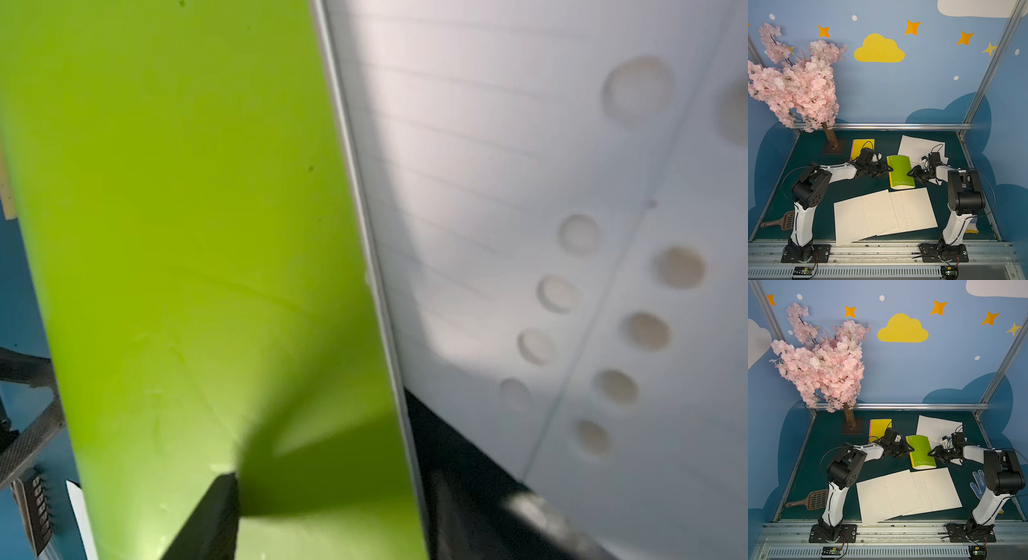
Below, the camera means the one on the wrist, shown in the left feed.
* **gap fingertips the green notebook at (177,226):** 7.1 cm
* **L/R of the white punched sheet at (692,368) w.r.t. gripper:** Right
